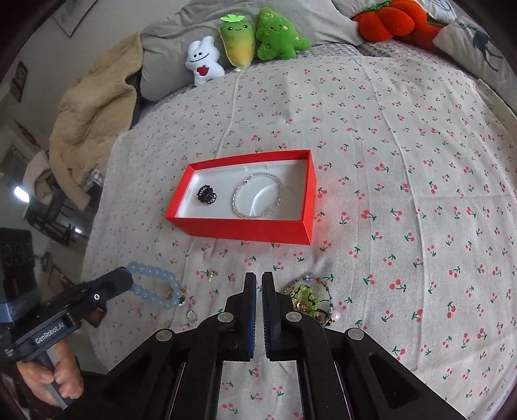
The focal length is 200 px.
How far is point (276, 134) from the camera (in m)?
0.294
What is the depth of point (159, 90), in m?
0.613
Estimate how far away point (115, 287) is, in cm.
13.5
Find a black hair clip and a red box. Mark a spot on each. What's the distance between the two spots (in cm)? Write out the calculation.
Black hair clip: at (205, 194), depth ≈ 24.4 cm
Red box: at (242, 231), depth ≈ 22.2 cm
Gap across the image ≈ 6.8 cm
Depth gap = 24.4 - 22.2 = 2.2 cm
Straight-line distance = √(gap across the image² + depth gap²) = √(6.8² + 2.2²) = 7.1 cm
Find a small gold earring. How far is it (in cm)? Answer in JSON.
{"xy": [211, 275], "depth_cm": 24.5}
